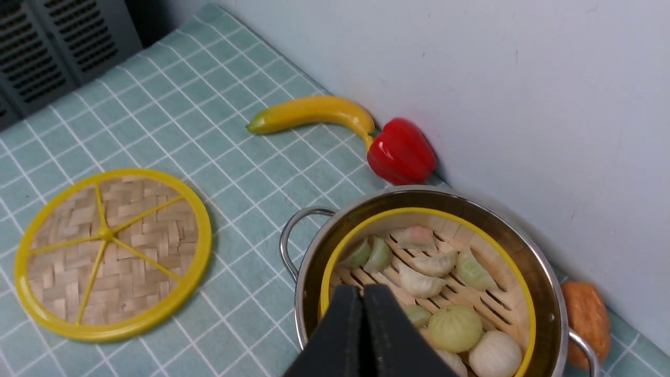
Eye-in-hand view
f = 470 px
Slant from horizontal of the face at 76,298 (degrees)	9
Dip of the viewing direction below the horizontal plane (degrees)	58
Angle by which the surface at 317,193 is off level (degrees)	0
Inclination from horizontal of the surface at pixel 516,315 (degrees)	47
